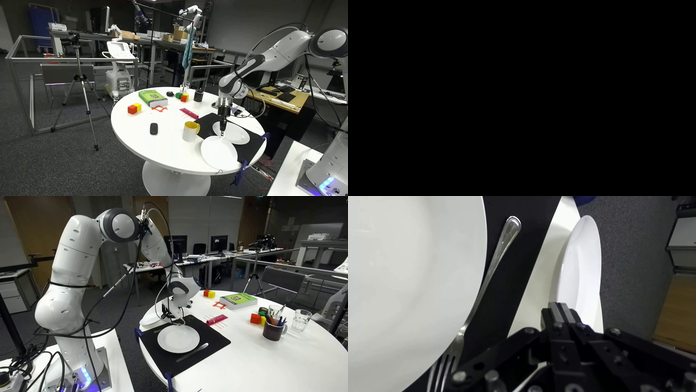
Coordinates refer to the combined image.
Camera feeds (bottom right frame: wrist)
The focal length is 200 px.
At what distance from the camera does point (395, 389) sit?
145mm

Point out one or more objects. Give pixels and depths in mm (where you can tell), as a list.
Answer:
- flat plate (407, 265): 146 mm
- tilted white plate (587, 259)
- black placemat (522, 253): 223 mm
- fork (498, 255): 201 mm

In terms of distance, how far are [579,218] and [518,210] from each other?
10.8cm

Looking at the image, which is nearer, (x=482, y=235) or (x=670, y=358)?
(x=670, y=358)

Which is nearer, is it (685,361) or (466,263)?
(685,361)

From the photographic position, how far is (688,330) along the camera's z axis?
9.286 feet

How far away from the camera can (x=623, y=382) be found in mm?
76

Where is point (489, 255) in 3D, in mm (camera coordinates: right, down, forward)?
(-32, -38, 196)

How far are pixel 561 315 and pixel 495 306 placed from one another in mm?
86

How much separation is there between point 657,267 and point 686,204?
95.5cm

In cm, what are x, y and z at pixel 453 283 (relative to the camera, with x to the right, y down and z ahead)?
(-5.6, -0.9, 16.1)

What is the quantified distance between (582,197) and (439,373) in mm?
257

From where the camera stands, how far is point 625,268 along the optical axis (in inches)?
82.48

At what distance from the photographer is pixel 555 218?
0.246 meters

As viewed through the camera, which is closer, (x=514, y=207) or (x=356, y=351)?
(x=356, y=351)

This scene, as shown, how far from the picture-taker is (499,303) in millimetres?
216

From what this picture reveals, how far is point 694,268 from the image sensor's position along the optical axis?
290.9cm

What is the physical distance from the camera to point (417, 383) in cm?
17.2
